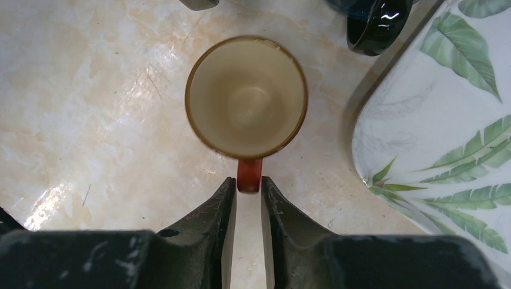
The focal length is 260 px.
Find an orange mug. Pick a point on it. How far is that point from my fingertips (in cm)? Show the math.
Where the fingertips would meet: at (248, 182), depth ≈ 14.9 cm
Orange mug: at (245, 93), depth ≈ 13.3 cm
Ahead = object depth − fingertip depth = 13.3 − 14.9 = -1.6 cm
Right of the fingertips ≈ -0.1 cm
Down from the fingertips ≈ -4.7 cm
Distance = √(ahead² + right² + down²) = √((-1.6)² + (-0.1)² + (-4.7)²) = 5.0 cm
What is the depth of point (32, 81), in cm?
19.8
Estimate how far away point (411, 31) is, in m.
0.178
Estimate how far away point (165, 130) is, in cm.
19.7
